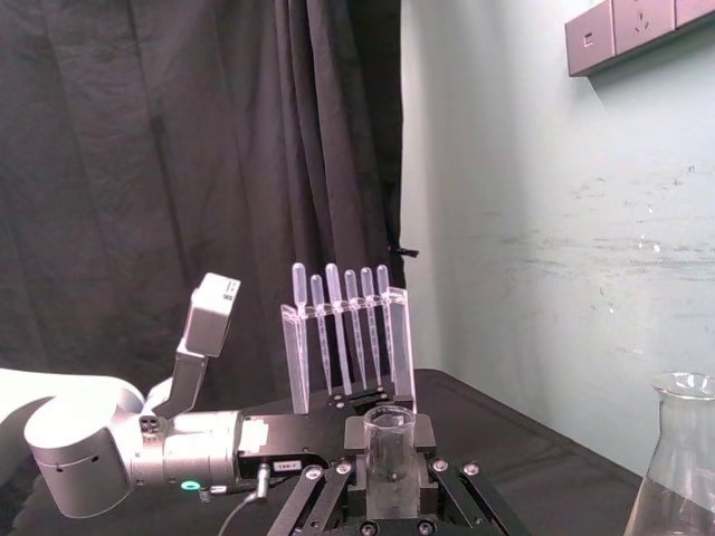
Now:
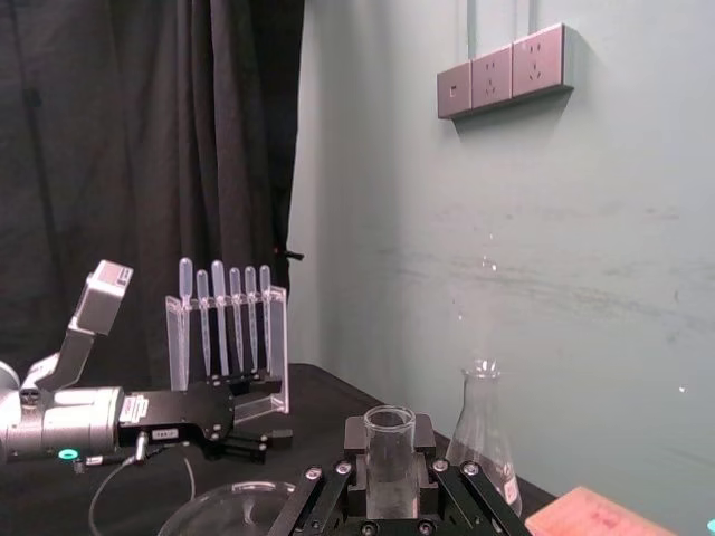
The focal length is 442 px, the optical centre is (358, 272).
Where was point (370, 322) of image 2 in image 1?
[497, 319]
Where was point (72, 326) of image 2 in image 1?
[180, 349]
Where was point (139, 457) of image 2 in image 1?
[260, 494]
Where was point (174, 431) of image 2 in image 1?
[297, 463]
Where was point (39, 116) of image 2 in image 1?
[163, 141]
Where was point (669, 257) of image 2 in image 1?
out of view
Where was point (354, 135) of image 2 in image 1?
[465, 115]
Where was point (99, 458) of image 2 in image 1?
[223, 487]
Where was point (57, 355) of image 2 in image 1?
[171, 380]
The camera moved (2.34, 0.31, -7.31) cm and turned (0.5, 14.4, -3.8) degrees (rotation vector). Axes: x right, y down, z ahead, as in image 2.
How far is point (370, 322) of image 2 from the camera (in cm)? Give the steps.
Same point in image 1: (497, 319)
Lens distortion: small
With the camera's turn undone = (497, 319) rotated by (-0.5, -14.4, 3.8) degrees = (378, 326)
Parallax in x = 378 − 370 = 8 px, too small to triangulate
Estimated depth ≈ 123.3 cm
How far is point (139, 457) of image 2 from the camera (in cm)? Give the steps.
Same point in image 1: (260, 494)
Lens distortion: small
With the camera's turn undone = (260, 494) rotated by (-0.5, -14.4, 3.8) degrees = (116, 510)
Parallax in y = 510 − 457 = 53 px
Pixels from centre = 510 − 272 = 238 px
Depth = (focal length × move down − pixels from centre × move ahead) ÷ parallax = (442 × 0.31 − 238 × (-7.31)) ÷ 53 = (137.02 − (-1739.78)) ÷ 53 = 1876.8 ÷ 53 = 35.4 cm
